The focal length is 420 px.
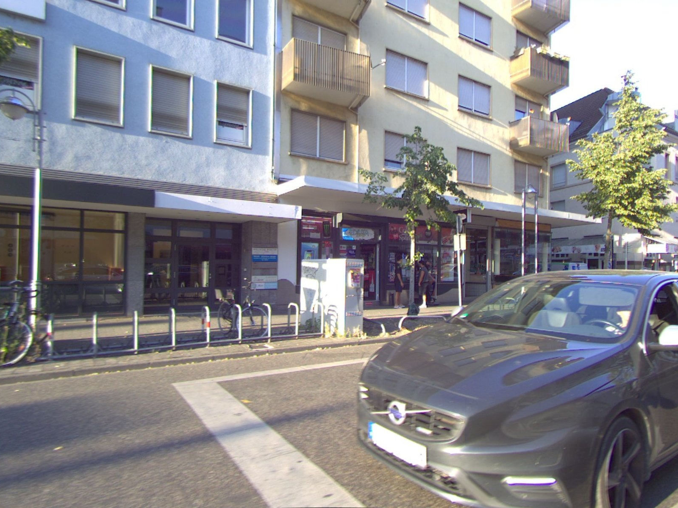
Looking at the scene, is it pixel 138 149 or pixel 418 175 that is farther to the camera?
pixel 138 149

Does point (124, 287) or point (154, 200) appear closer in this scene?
point (154, 200)

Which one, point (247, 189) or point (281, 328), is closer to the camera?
point (281, 328)

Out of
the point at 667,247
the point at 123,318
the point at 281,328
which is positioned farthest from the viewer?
the point at 667,247

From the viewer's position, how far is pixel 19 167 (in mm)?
9859

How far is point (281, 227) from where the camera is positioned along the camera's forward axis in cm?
1363

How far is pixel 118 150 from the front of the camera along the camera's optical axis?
1106cm

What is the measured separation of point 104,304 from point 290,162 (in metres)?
6.90

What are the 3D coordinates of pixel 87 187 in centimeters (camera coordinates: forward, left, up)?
(918, 557, 141)

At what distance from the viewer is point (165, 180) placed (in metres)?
11.7

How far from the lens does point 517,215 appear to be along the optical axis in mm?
19263

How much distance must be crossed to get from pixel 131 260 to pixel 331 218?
6.52 meters

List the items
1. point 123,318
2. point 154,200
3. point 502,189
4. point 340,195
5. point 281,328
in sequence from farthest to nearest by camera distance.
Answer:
point 502,189, point 340,195, point 123,318, point 154,200, point 281,328

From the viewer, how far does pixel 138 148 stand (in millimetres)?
11319

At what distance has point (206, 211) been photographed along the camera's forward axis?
11478 millimetres

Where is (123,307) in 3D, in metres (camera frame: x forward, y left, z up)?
(11.08, 5.77, -1.36)

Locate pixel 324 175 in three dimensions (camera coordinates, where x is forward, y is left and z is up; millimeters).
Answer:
(14564, 496, 2647)

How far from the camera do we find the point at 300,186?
1254 centimetres

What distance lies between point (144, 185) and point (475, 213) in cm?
1334

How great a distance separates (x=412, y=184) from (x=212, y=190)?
230 inches

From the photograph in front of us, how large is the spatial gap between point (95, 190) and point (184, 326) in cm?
355

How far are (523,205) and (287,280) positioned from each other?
34.6 feet

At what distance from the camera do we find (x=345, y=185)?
42.1ft
